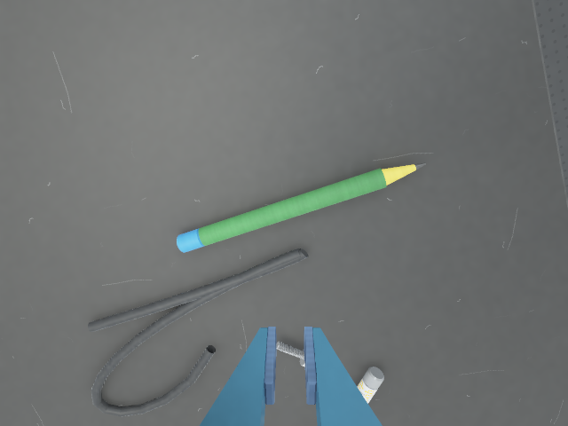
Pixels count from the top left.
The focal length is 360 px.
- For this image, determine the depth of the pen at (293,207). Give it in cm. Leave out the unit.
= 17.9
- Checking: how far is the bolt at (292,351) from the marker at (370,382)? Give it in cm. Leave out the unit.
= 5.7
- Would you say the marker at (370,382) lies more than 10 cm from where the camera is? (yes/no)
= Yes.
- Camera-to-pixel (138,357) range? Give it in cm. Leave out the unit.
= 23.3
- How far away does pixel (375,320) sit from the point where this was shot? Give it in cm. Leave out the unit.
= 22.2
